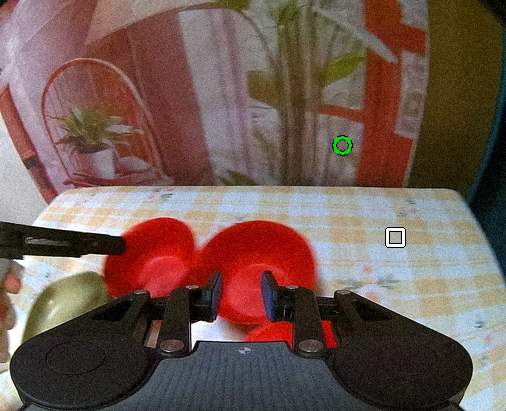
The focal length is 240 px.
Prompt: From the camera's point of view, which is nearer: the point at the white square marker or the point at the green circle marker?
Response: The point at the white square marker.

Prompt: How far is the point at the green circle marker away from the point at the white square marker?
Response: Approximately 18.3 centimeters.

